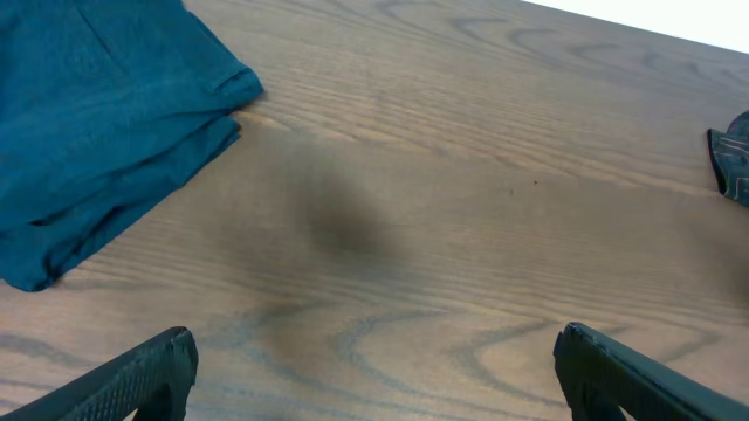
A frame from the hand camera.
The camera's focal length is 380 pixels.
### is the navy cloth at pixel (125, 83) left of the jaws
Yes.

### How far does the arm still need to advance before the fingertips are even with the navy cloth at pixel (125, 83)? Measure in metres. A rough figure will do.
The along-axis distance from the fingertips to the navy cloth at pixel (125, 83) works out to 0.31 metres.

